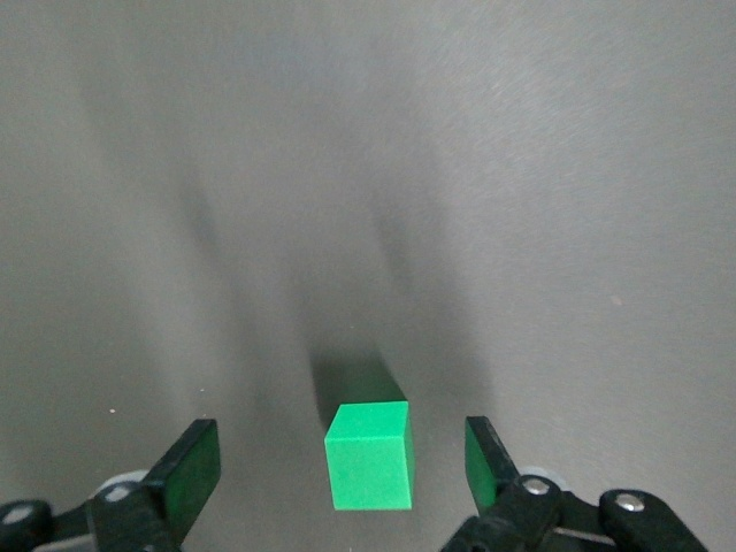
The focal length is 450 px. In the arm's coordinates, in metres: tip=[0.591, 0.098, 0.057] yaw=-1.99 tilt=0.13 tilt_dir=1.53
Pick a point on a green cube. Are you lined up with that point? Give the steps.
Green cube: at (369, 455)
Spot straight below the gripper: (366, 386)
Offset right in the picture ≈ 0.005 m
Offset up in the picture ≈ -0.019 m
Picture right, in the arm's axes = (cos(yaw), sin(yaw)) = (cos(-1.99), sin(-1.99)) = (-0.407, -0.913)
Picture up, in the arm's axes = (-sin(yaw), cos(yaw)) = (0.913, -0.407)
Move = offset right × picture right + offset up × picture up = 0.005 × (-0.407, -0.913) + (-0.019) × (0.913, -0.407) = (-0.019, 0.003) m
New position = tip + move = (0.591, 0.098) + (-0.019, 0.003) = (0.572, 0.101) m
Distance to move = √((-0.019)² + 0.003²) = 0.019 m
Lined up (within 0.02 m)? 0.019 < 0.02, so yes
